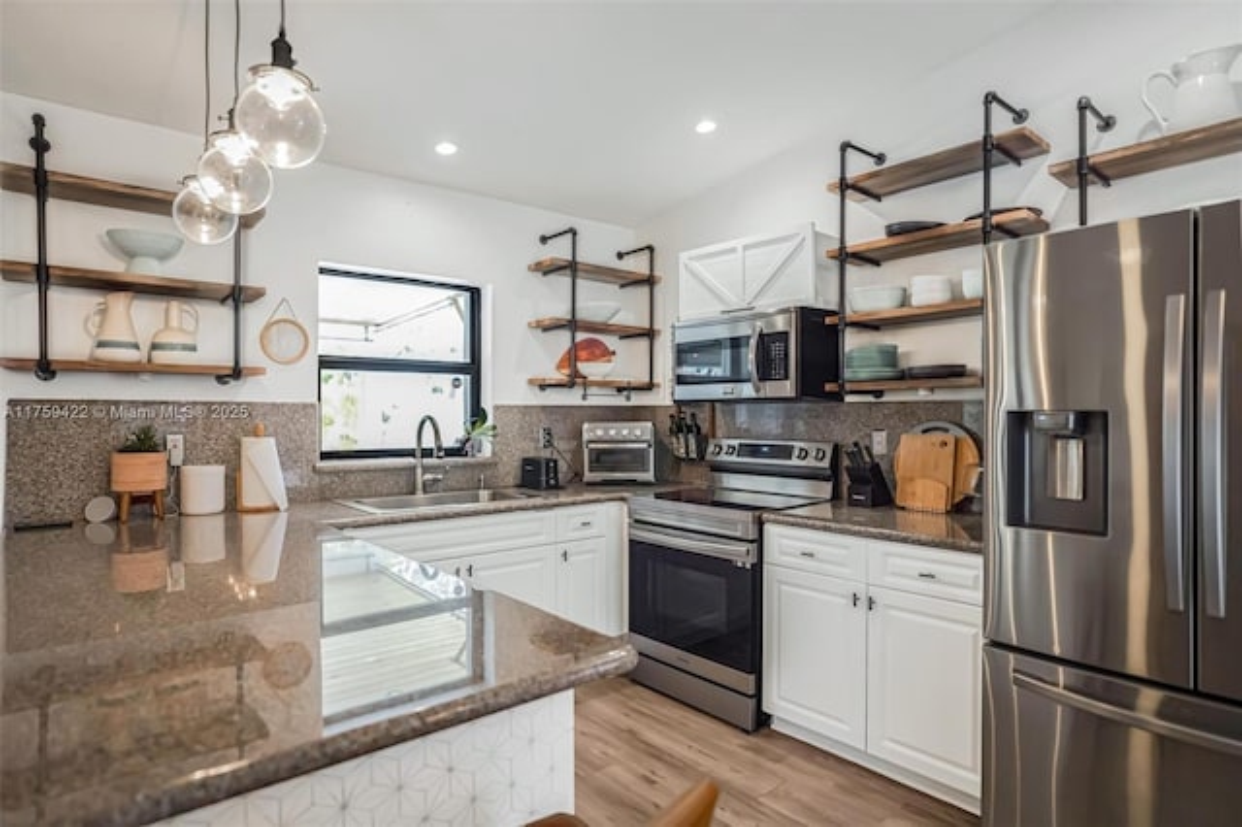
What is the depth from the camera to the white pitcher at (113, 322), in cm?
259.6
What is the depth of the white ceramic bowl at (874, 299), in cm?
301.4
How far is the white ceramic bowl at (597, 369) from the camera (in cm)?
401.6
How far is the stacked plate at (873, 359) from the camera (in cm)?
299.4
